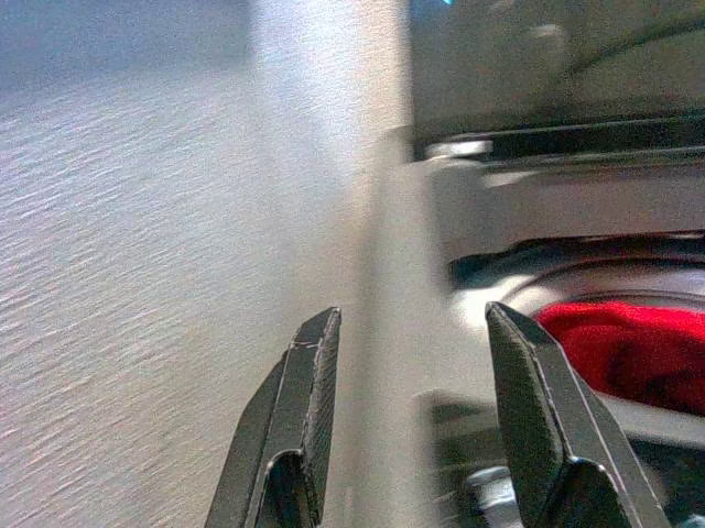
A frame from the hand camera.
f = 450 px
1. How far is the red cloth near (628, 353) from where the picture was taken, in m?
0.280 metres, roughly.
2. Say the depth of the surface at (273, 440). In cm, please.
Roughly 6.9 centimetres.
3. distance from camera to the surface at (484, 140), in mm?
Looks like 422 millimetres.
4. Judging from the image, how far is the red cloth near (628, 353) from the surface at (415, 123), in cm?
Best guess: 26.5 centimetres.
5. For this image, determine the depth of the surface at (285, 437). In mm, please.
The camera is 69 millimetres from the surface at (285, 437).
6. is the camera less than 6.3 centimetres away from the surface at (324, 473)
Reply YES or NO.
NO
